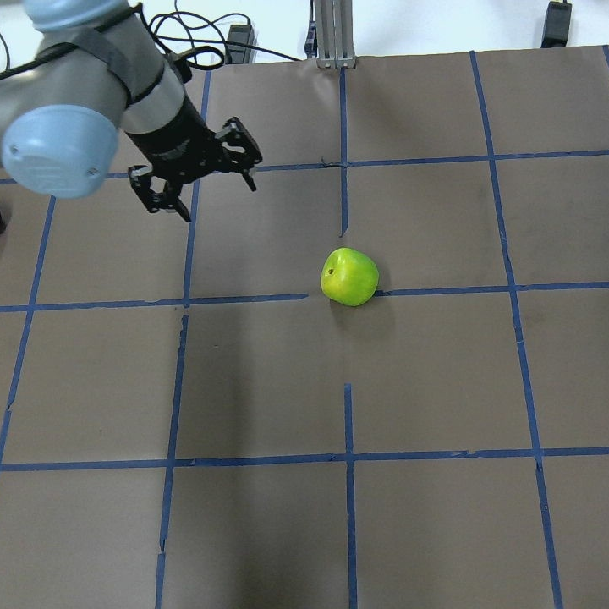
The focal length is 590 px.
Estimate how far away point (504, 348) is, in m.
0.836
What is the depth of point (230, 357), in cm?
85.7
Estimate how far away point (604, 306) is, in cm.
85.6
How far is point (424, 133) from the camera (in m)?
0.998
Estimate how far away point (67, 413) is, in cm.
83.1
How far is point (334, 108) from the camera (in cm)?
103.6
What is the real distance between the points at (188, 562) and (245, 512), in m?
0.090
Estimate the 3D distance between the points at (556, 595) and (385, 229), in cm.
54.8
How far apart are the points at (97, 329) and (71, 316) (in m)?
0.052
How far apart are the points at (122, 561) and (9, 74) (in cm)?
58.1
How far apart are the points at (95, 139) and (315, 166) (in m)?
0.564
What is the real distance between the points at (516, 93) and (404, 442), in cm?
63.8
